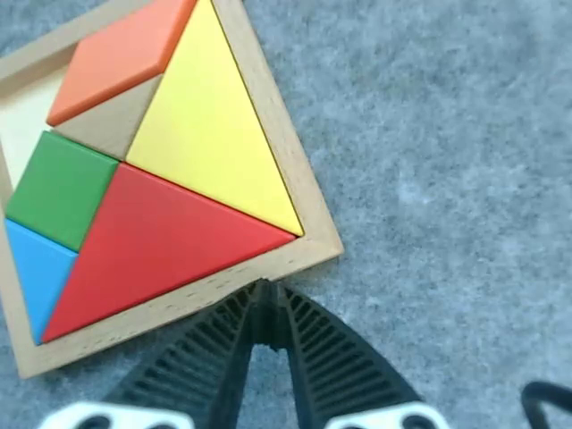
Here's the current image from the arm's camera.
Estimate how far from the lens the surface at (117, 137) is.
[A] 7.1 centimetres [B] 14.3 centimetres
[B] 14.3 centimetres

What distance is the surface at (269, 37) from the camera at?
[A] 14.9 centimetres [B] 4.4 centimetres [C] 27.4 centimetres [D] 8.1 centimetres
[A] 14.9 centimetres

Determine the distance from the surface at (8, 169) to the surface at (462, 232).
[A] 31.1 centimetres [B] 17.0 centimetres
[B] 17.0 centimetres

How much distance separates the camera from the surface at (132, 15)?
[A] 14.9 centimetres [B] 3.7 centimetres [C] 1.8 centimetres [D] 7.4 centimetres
[A] 14.9 centimetres

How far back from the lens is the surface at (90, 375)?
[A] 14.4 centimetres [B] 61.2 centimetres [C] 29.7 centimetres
[A] 14.4 centimetres

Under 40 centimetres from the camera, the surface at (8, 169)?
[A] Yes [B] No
[A] Yes

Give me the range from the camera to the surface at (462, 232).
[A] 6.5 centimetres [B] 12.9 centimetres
[B] 12.9 centimetres

